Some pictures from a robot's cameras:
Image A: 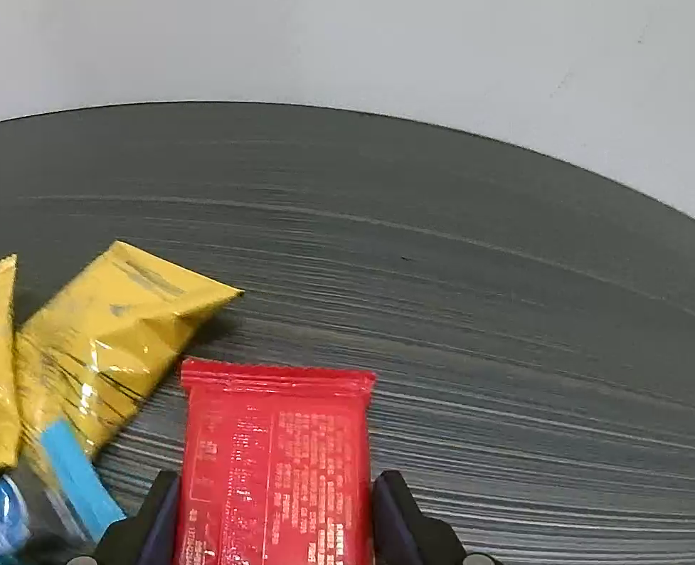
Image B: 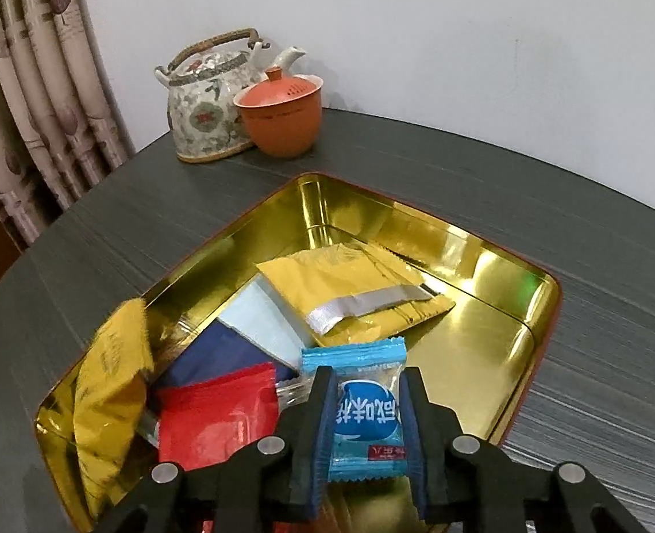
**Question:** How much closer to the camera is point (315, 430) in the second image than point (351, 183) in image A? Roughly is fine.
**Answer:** 174 mm

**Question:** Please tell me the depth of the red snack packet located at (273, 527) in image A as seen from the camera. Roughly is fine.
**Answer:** 96 mm

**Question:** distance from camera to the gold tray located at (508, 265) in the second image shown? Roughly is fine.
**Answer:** 172 mm

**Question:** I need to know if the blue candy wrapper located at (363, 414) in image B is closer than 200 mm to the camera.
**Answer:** yes

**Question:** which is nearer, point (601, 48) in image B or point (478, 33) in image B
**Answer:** point (601, 48) in image B

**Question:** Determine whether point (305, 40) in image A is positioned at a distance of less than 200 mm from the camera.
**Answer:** no

